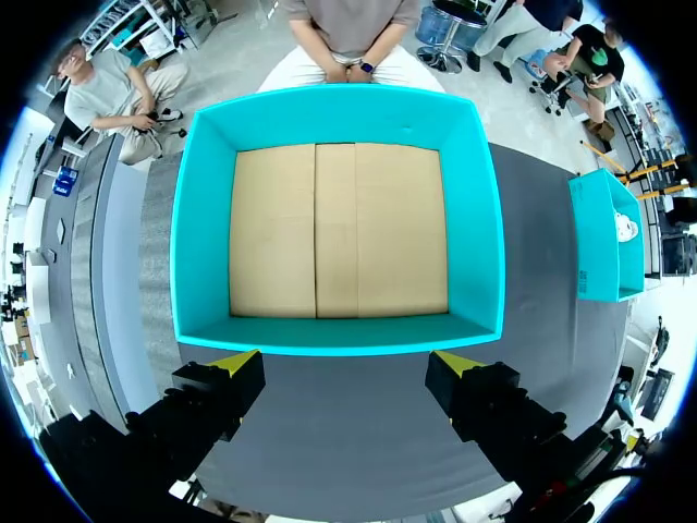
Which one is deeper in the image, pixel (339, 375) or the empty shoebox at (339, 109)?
I think pixel (339, 375).
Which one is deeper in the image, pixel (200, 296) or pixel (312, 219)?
I think pixel (312, 219).
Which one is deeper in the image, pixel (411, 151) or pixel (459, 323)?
I think pixel (411, 151).
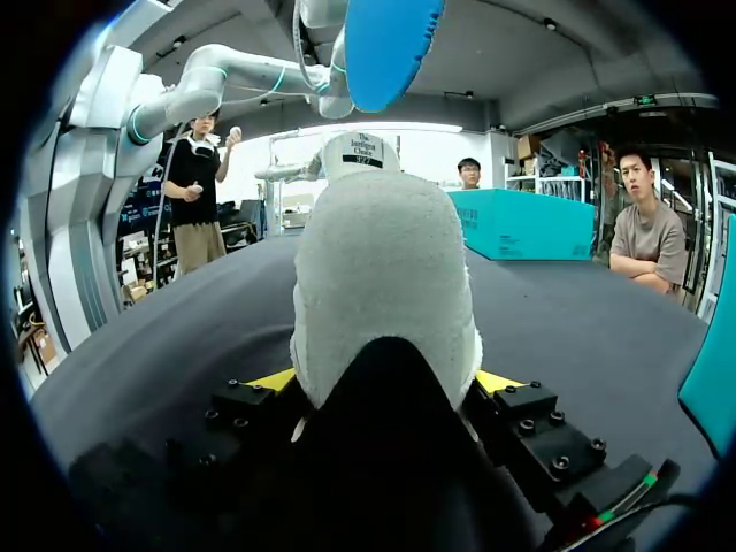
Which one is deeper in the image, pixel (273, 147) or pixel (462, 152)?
I think pixel (462, 152).
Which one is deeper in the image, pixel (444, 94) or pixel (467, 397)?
I think pixel (444, 94).
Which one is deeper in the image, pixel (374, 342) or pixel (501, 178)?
I think pixel (501, 178).
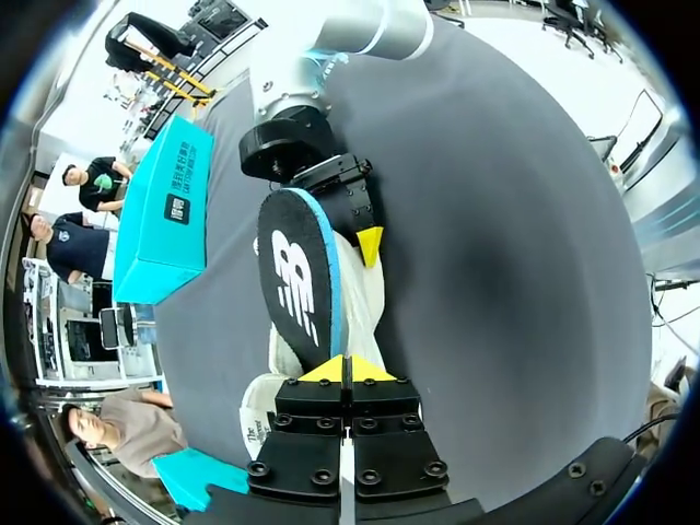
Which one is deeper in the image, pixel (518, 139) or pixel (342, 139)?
I think pixel (342, 139).
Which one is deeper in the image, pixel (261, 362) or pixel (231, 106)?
I think pixel (231, 106).
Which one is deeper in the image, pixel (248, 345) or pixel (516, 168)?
I think pixel (248, 345).
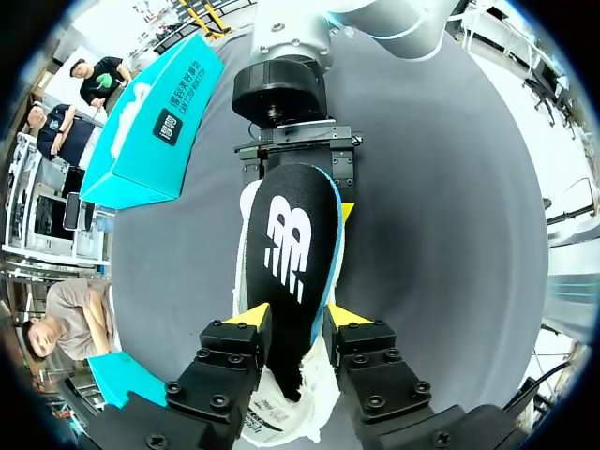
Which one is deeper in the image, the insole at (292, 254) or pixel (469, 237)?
I think pixel (469, 237).
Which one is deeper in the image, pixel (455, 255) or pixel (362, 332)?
I think pixel (455, 255).
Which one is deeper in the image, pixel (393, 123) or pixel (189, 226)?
I think pixel (189, 226).
